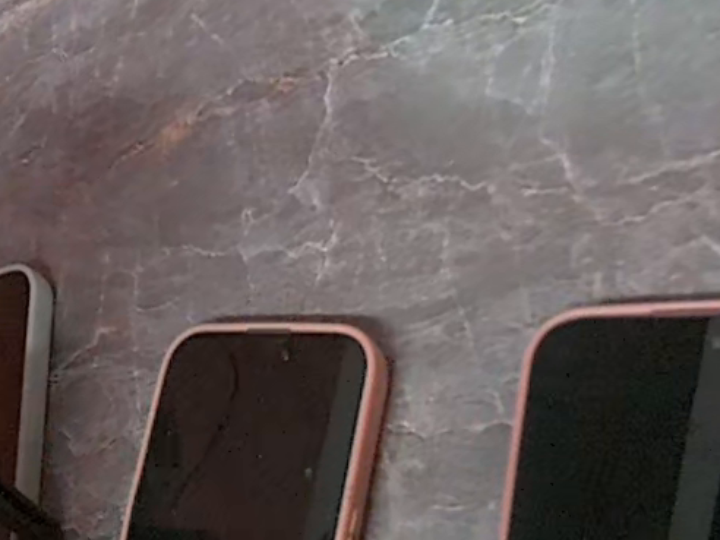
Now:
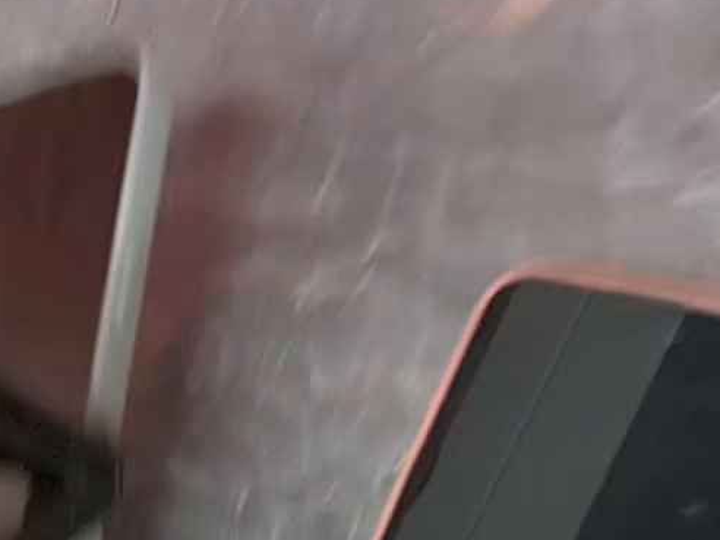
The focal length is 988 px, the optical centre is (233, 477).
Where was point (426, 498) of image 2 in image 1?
[148, 510]
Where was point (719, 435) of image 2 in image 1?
[319, 417]
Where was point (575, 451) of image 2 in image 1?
[236, 451]
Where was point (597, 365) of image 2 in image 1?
[242, 387]
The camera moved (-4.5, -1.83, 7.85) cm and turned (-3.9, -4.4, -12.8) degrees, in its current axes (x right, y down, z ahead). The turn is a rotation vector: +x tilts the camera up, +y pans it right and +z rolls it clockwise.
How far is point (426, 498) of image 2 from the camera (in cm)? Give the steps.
Match in image 1: (148, 510)
Lens distortion: small
With the camera's turn undone = (148, 510) rotated by (3.9, 4.4, 12.8) degrees = (226, 432)
Shift in x = 226 − 426 = -200 px
Pixels from centre = 226 − 233 = -7 px
Depth = (focal length × move right − pixels from centre × move ahead) ÷ shift = (988 × (-4.5) − (-7) × 7.85) ÷ (-200) = (-4446 − (-54.95)) ÷ (-200) = -4391.05 ÷ (-200) = 22.0 cm
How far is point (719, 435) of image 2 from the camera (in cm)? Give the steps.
Match in image 1: (319, 417)
Lens distortion: small
With the camera's turn undone = (319, 417) rotated by (3.9, 4.4, 12.8) degrees = (415, 378)
Shift in x = 415 − 719 = -304 px
Pixels from centre = 415 − 233 = 182 px
Depth = (focal length × move right − pixels from centre × move ahead) ÷ shift = (988 × (-4.5) − 182 × 7.85) ÷ (-304) = (-4446 − 1428.7) ÷ (-304) = -5874.7 ÷ (-304) = 19.3 cm
